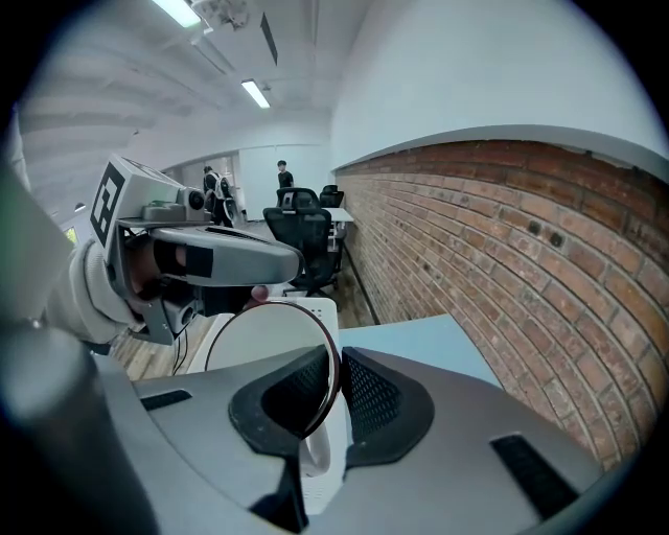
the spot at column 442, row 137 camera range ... 409 millimetres.
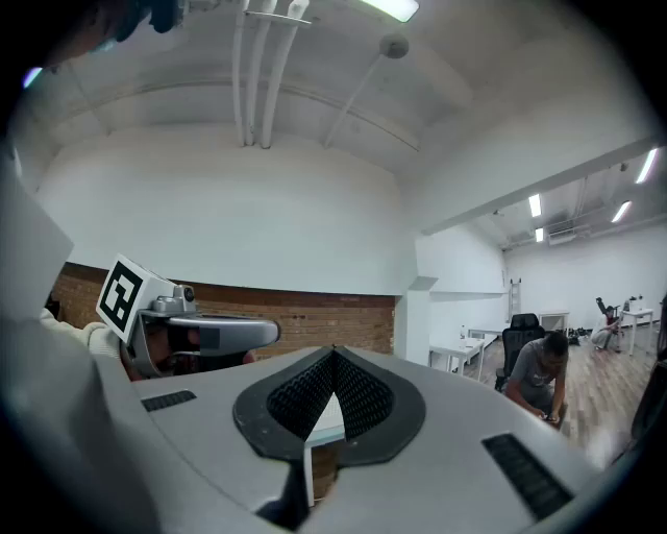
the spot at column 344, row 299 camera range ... 1496 millimetres.
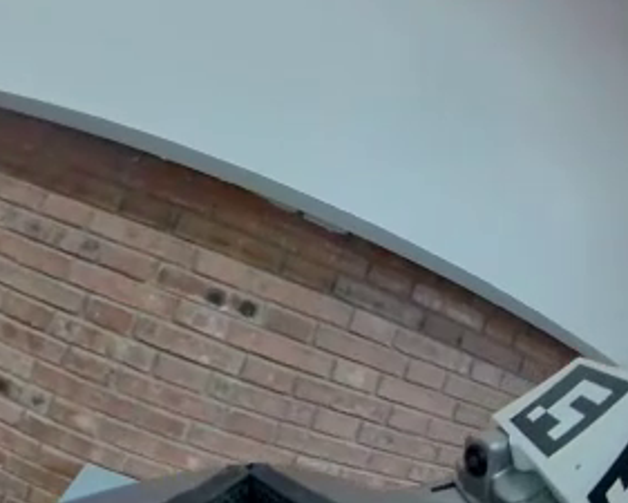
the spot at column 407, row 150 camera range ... 675 millimetres.
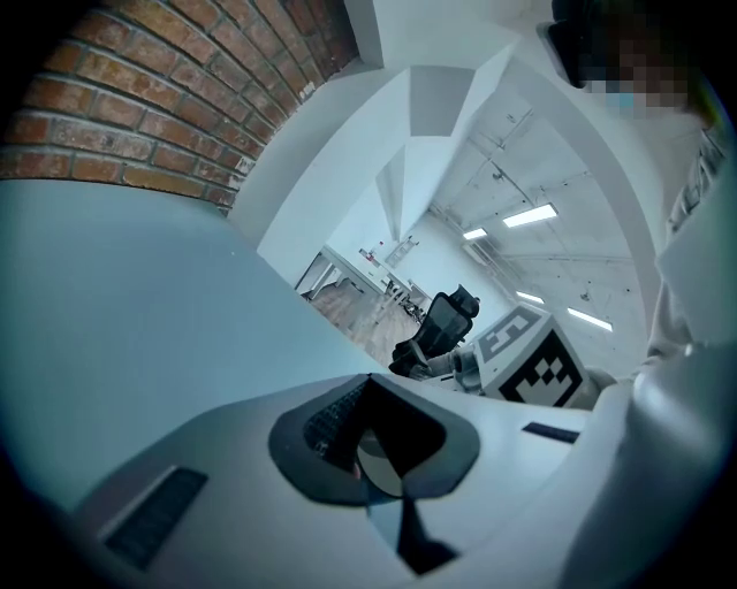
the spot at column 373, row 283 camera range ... 1009 millimetres.
